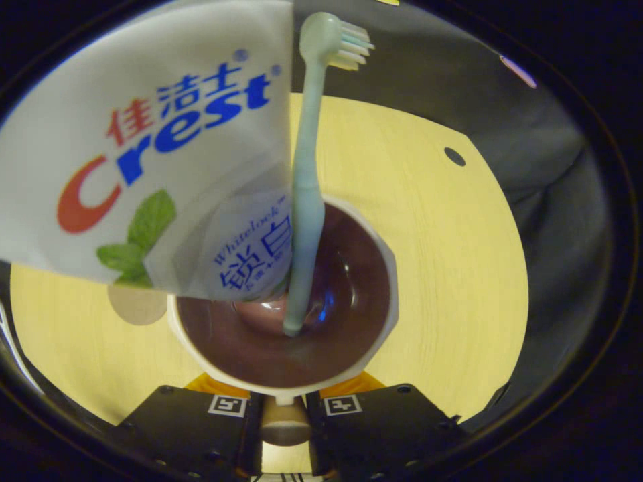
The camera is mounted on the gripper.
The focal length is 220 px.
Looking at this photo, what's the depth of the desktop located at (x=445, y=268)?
~0.236 m
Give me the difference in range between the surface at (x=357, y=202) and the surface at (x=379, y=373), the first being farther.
~0.064 m
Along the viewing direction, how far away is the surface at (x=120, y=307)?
~0.139 m
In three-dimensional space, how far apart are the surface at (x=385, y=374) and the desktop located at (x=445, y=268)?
~0.158 m
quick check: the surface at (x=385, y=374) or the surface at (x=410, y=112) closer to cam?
the surface at (x=385, y=374)
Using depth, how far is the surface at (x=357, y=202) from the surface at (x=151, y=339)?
~0.281 m
